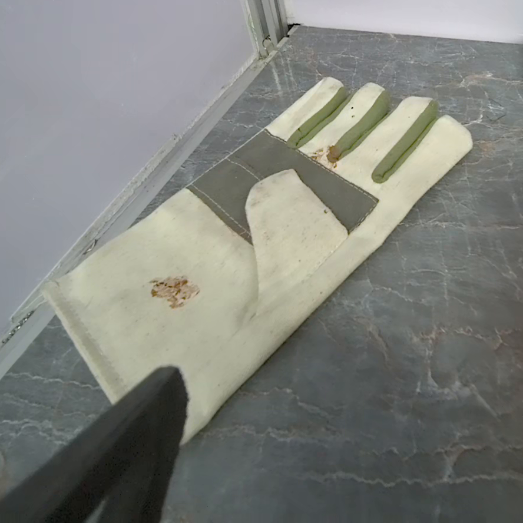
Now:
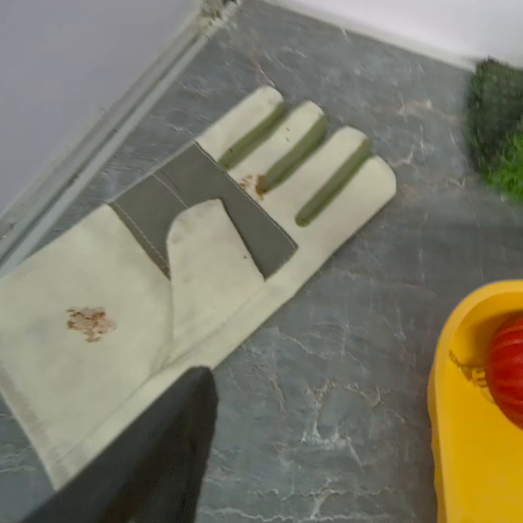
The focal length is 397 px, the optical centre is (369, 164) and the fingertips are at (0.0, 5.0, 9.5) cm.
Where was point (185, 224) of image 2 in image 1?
[262, 190]
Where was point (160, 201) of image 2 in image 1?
[235, 179]
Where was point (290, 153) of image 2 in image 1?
[358, 125]
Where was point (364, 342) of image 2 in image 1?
[469, 285]
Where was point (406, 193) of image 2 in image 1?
[483, 147]
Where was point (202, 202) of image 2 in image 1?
[276, 173]
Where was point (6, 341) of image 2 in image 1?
[92, 310]
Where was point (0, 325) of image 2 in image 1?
[87, 298]
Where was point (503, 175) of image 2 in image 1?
out of view
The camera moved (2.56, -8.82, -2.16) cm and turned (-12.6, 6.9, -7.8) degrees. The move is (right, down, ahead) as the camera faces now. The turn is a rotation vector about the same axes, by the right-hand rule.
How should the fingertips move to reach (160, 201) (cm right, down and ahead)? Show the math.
In image 1: (235, 179)
Lens distortion: small
Without the rotation = (235, 179) rotated by (12.6, -6.9, 7.8) degrees = (181, 66)
Disparity in y = 66 − 201 = -135 px
Pixels from centre = 66 − 164 = -98 px
Depth = (focal length × move down − pixels from centre × move ahead) ÷ disparity = (397 × (-8.82) − (-98) × (-2.16)) ÷ (-135) = (-3501.54 − 211.68) ÷ (-135) = -3713.22 ÷ (-135) = 27.5 cm
Right of the camera ≈ -14.5 cm
Down from the camera ≈ 2.4 cm
Offset = (right, down, depth) − fingertips = (-14.5, 2.4, 27.5) − (0.0, 5.0, 9.5) = (-14.5, -2.6, 18.0) cm
If I closed now, would that point be between the fingertips? no
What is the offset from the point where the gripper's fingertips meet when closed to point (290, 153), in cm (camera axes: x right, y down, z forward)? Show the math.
In image 1: (358, 125)
Lens distortion: small
Without the rotation = (358, 125) rotated by (12.6, -6.9, 7.8) degrees = (320, 28)
Disparity in y = 28 − 153 = -125 px
Pixels from centre = 28 − 164 = -136 px
Depth = (focal length × move down − pixels from centre × move ahead) ÷ disparity = (397 × (-8.82) − (-136) × (-2.16)) ÷ (-125) = (-3501.54 − 293.76) ÷ (-125) = -3795.3 ÷ (-125) = 30.4 cm
Right of the camera = (x − centre x) × depth ÷ focal length = (290 − 369) × 30.4 ÷ 397 = -6.0 cm
Down from the camera = (y − centre y) × depth ÷ focal length = (153 − 164) × 30.4 ÷ 397 = -0.8 cm
Offset = (right, down, depth) − fingertips = (-6.0, -0.8, 30.4) − (0.0, 5.0, 9.5) = (-6.0, -5.8, 20.9) cm
If I closed now, would that point be between the fingertips? no
